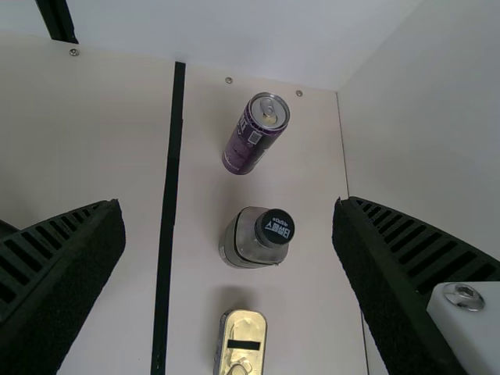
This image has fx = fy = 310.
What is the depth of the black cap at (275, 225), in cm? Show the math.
Actual span ≈ 4.0 cm
Edges: (275, 208), (275, 247)
Span in the image = 247 - 208 = 39 px
Depth = focal length · actual span / span in the image = 310 · 4.0 / 39 = 31.8 cm
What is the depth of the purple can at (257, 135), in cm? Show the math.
Actual span ≈ 5.2 cm
Edges: (237, 125), (272, 142)
Span in the image = √((272 - 237)² + (142 - 125)²) = 39 px
Depth = focal length · actual span / span in the image = 310 · 5.2 / 39 = 41.3 cm
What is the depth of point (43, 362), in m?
0.064
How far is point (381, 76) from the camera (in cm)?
50.8
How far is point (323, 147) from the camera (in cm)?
57.7
